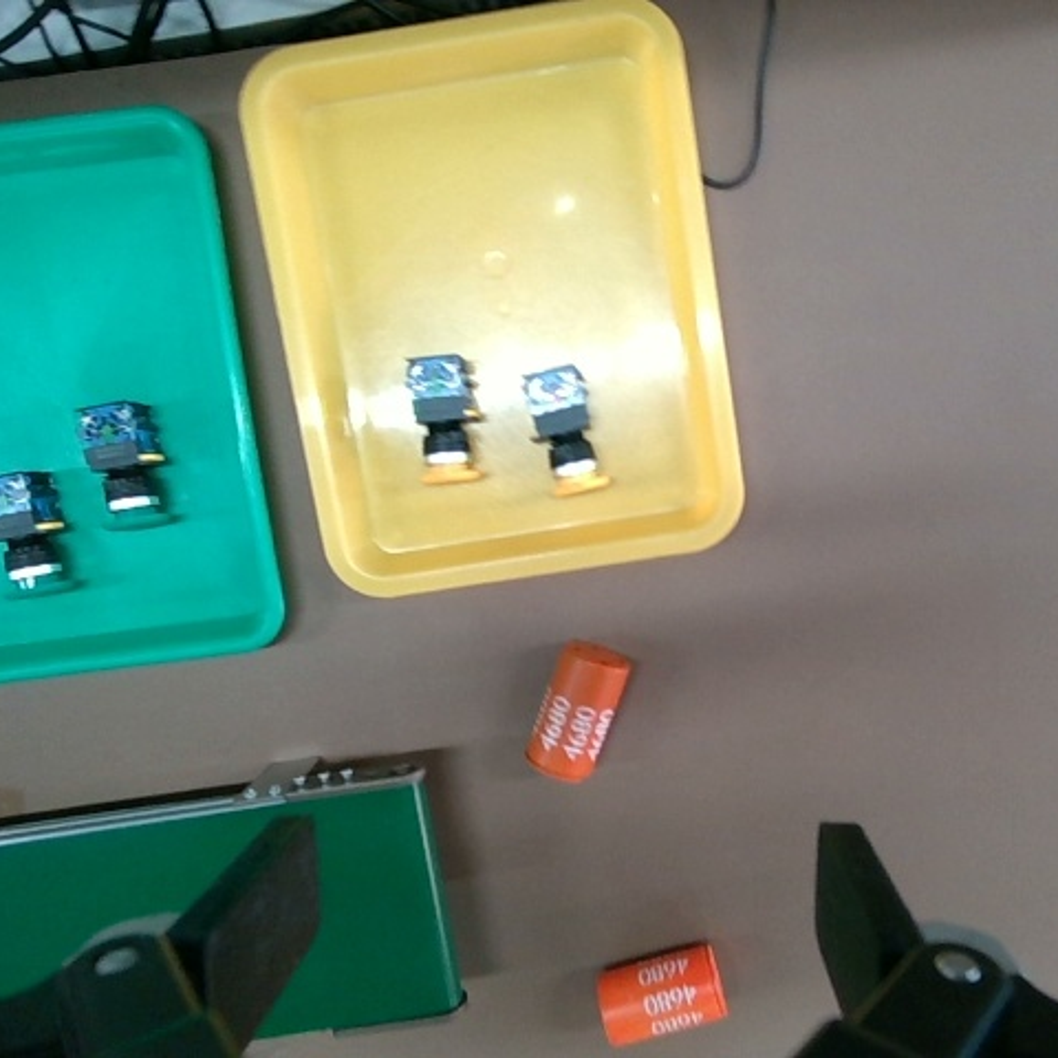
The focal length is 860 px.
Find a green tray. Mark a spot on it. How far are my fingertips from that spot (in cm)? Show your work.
Where the fingertips would meet: at (575, 843), depth ≈ 16.4 cm
Green tray: at (76, 281), depth ≈ 53.8 cm
Forward = object depth - fingertip depth = 53.8 - 16.4 = 37.4 cm
Right of the fingertips ≈ -34.3 cm
Down from the fingertips ≈ -22.0 cm
Straight-line distance = sqrt(forward^2 + right^2 + down^2) = sqrt(37.4^2 + (-34.3)^2 + (-22.0)^2) = 55.3 cm
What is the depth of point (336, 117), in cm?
52.8
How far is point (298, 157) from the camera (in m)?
0.526
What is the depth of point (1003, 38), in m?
0.531
